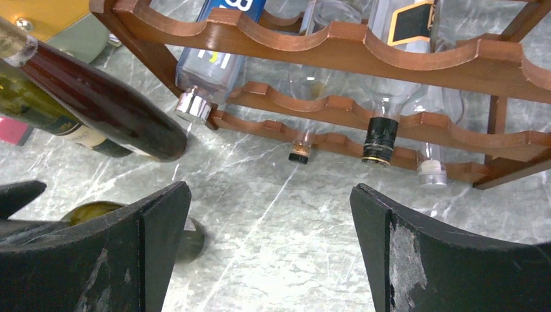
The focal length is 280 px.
what depth is the silver cap at (192, 110) at about 11.4 inches
What is the Euclidean distance from the gripper fingertips to the black cap at (377, 145)? about 6.5 inches
Are the gripper and the silver cap at (192, 110) aligned to within 2 inches? no
Check the distance from my fingertips to the likeliest wine bottle at (114, 110). about 10.7 inches
